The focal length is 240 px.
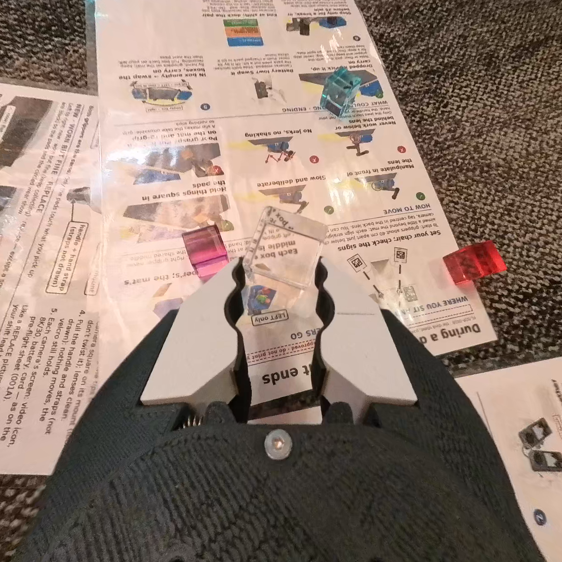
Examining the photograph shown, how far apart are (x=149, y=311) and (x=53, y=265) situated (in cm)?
7.8

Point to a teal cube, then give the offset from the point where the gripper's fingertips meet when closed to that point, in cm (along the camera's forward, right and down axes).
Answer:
[340, 91], offset (6.0, 5.4, -15.8)

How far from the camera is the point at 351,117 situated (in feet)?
0.76

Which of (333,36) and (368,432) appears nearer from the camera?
(368,432)

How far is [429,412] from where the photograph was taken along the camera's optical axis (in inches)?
2.34

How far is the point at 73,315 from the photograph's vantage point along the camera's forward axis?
0.16 m

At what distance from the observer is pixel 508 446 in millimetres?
163

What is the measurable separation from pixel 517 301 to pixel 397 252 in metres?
0.11

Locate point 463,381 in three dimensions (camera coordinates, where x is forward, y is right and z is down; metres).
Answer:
(0.172, 0.133, 0.073)

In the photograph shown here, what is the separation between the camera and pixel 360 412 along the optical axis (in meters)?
0.07

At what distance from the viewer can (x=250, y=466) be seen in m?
0.05

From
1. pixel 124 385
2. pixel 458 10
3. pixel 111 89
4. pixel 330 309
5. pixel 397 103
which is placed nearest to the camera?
pixel 124 385

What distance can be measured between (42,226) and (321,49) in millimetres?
314

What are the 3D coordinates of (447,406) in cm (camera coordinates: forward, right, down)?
(6.1, 4.3, 3.2)

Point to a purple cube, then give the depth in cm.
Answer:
(203, 246), 16.2 cm

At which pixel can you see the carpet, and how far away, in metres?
(501,121), 0.251 metres

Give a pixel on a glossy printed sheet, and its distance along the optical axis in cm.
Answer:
(182, 91), 22.0 cm

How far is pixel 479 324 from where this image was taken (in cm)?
18.7

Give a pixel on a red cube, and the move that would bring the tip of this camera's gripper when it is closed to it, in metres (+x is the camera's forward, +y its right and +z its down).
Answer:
[474, 264], offset (0.024, 0.146, 0.001)

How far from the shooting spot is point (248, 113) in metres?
0.22

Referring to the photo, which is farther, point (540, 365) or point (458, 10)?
point (458, 10)

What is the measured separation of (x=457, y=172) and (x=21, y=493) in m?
0.40

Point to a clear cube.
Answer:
[286,252]
